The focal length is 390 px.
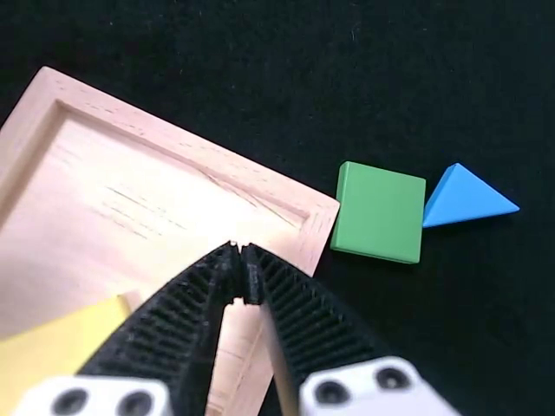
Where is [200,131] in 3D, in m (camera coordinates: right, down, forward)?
(-0.029, -0.028, 0.160)

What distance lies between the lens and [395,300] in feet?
0.53

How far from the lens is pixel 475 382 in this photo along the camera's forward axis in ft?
0.53

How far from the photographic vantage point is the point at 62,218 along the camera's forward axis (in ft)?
0.47

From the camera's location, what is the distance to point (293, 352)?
0.09 meters

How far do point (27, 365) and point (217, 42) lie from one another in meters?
0.14

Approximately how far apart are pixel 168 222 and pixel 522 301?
15.4cm

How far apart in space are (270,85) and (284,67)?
11mm

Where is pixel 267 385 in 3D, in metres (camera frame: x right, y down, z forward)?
(-0.002, 0.065, 0.139)

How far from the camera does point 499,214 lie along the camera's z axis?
171mm

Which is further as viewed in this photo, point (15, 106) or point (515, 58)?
point (515, 58)

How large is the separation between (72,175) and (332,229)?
101 millimetres

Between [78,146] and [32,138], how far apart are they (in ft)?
0.05

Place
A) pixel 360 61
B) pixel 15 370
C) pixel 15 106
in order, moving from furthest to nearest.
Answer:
pixel 360 61, pixel 15 106, pixel 15 370

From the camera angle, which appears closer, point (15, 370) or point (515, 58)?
point (15, 370)

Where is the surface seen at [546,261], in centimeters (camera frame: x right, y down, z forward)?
(12.4, 2.7, 17.8)

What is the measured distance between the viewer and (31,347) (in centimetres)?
12.8

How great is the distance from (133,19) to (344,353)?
15.2 cm

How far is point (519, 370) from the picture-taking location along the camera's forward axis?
6.49 inches

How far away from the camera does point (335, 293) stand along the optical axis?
0.16 meters

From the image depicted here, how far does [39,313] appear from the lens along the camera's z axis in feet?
0.44

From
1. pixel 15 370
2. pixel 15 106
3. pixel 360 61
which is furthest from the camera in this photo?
pixel 360 61
